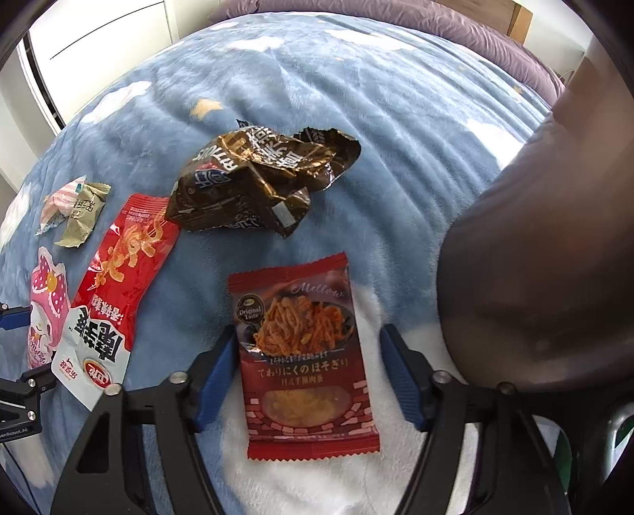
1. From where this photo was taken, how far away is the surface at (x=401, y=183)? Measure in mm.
140
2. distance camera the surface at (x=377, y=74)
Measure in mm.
212
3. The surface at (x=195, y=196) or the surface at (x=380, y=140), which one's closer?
surface at (x=195, y=196)
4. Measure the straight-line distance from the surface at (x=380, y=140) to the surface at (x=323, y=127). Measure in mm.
43
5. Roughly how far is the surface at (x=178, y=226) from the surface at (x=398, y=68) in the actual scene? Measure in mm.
330
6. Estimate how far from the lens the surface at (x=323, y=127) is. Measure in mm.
153
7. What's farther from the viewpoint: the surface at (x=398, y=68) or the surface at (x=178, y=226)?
surface at (x=398, y=68)
